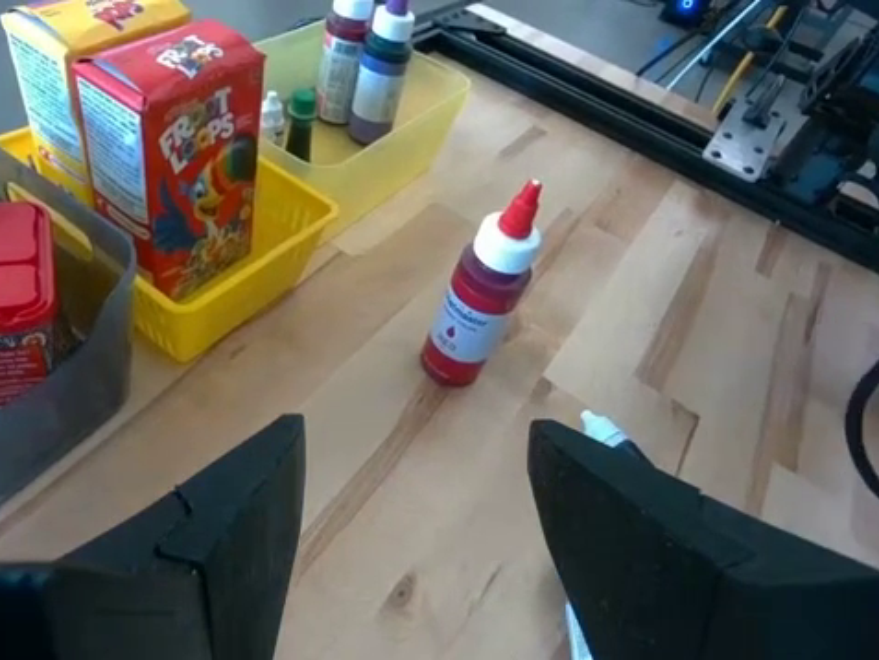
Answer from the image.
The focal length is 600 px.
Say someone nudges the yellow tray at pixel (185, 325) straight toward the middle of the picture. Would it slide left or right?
right
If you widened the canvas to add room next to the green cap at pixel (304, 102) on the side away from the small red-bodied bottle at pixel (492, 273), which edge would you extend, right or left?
left
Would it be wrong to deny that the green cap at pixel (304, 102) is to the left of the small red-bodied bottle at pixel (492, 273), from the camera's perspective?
yes
